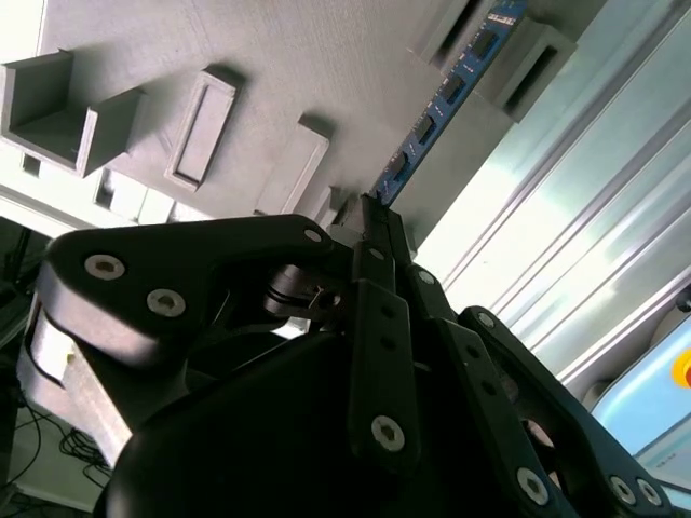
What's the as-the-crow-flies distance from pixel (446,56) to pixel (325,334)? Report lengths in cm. About 13 cm.
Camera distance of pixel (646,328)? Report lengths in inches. About 11 in.
